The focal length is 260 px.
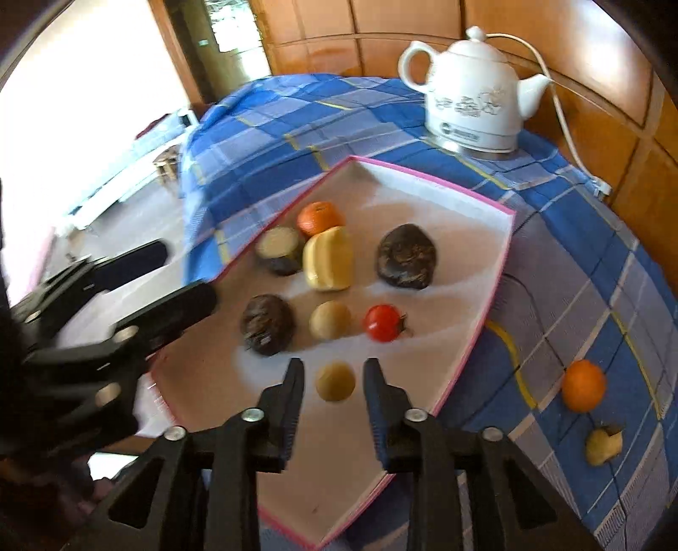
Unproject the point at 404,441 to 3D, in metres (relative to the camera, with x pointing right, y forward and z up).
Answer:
(0.022, 0.070, -0.045)

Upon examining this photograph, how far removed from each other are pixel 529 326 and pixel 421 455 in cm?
16.2

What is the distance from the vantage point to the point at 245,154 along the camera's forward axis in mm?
385

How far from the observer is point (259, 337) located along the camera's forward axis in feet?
0.56

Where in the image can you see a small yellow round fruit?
[336,382]

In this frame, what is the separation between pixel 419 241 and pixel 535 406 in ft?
0.51

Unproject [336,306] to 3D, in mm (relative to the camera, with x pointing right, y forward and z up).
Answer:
(3, 175, -7)

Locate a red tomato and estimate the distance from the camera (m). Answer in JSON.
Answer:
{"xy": [384, 323], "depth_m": 0.163}

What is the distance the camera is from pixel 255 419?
74 mm

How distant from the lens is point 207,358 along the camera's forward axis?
194 mm

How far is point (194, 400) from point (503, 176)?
0.41 meters

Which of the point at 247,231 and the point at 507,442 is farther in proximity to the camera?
the point at 247,231

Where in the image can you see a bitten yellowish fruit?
(604, 445)

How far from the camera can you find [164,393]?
0.16 meters

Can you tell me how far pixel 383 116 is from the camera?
36.8 cm

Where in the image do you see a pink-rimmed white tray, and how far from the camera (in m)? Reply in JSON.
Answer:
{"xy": [421, 189], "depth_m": 0.239}

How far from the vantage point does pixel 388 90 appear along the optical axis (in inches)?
18.96

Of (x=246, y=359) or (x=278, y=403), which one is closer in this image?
(x=278, y=403)

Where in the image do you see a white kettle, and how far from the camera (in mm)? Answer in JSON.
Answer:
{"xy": [475, 98], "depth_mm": 216}

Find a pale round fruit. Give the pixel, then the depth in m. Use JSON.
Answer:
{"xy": [331, 320], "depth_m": 0.171}

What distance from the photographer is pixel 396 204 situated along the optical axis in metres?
0.25

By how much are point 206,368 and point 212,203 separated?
19.8cm

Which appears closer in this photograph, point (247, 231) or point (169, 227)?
point (247, 231)
